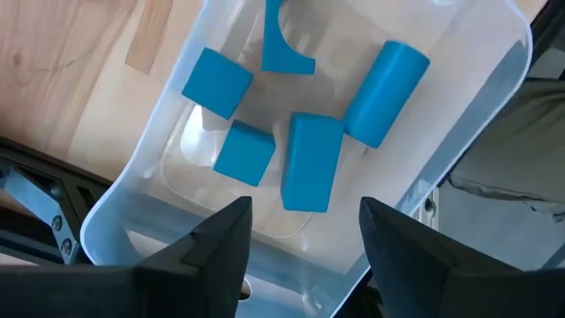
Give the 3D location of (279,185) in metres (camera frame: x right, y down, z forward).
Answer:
(-0.004, 0.019, 0.221)

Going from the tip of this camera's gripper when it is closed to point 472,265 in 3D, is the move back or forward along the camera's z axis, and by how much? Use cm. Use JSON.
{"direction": "back", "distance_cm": 4.9}

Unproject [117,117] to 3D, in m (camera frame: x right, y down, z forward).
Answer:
(-0.114, -0.031, 0.195)

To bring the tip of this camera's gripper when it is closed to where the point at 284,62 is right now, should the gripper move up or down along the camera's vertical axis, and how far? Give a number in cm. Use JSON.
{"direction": "up", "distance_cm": 7.4}

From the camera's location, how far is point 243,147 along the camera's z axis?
0.173 m

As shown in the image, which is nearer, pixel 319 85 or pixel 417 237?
pixel 417 237

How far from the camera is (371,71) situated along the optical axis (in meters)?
0.181

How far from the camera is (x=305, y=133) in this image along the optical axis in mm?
173

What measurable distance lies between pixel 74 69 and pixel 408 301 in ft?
0.727

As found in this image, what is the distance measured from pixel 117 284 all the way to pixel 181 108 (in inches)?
6.92

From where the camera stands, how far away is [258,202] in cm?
22.5

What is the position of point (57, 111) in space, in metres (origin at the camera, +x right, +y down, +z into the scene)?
(-0.152, -0.034, 0.190)

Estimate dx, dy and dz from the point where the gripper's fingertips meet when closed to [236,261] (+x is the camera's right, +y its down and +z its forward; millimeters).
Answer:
(-23, 8, -31)

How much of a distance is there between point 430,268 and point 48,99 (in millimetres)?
234

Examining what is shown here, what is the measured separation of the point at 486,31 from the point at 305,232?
197 mm

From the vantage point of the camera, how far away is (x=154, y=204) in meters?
0.206

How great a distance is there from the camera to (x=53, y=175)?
0.605 ft

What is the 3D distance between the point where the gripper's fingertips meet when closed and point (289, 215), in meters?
0.124

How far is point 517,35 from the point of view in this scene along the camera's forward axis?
198 mm

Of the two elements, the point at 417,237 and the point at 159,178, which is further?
the point at 159,178

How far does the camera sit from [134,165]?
0.151m

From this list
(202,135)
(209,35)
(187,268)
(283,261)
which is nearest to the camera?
(187,268)

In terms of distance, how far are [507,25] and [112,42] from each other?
264mm

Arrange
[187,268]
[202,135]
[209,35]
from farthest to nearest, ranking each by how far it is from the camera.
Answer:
[202,135], [209,35], [187,268]

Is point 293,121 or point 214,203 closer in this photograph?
point 293,121

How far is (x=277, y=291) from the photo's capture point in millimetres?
196

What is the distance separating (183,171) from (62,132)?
85mm
